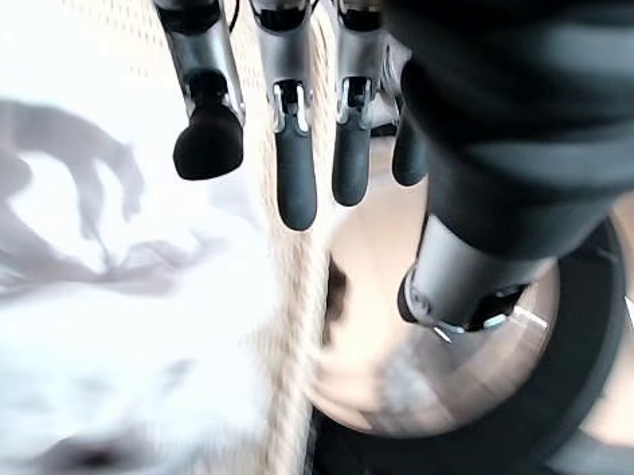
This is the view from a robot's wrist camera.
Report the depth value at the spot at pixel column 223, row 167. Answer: 0.117 meters
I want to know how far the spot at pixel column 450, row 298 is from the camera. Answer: 0.099 meters
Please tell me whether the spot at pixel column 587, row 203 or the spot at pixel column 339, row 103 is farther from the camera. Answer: the spot at pixel column 339, row 103
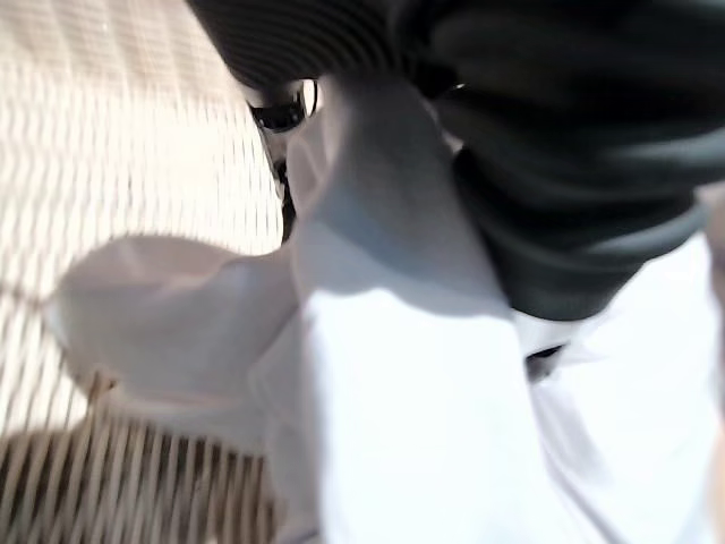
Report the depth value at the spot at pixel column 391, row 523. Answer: 0.063 meters
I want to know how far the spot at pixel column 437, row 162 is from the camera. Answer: 0.074 meters
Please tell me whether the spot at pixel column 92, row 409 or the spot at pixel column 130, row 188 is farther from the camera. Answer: the spot at pixel column 130, row 188
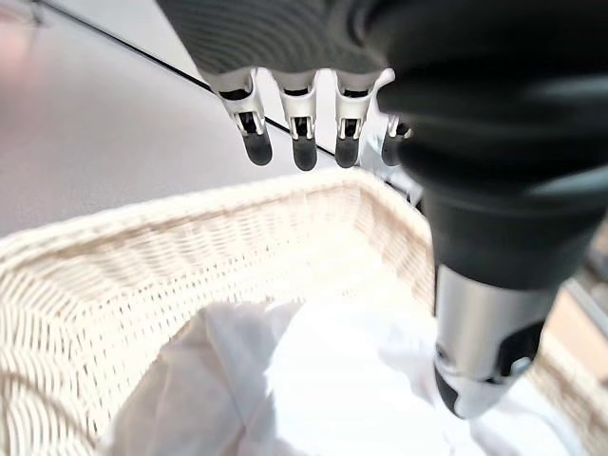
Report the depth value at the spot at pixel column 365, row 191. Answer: 0.314 meters
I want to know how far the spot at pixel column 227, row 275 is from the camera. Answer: 0.258 meters
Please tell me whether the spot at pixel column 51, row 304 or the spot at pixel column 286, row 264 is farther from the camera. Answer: the spot at pixel column 286, row 264
